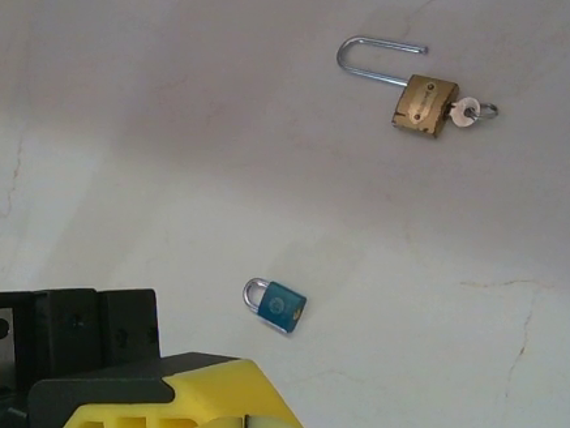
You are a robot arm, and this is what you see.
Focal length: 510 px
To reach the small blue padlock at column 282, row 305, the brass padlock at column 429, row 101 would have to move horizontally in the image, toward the left.
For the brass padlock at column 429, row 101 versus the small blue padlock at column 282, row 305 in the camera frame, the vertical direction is up.
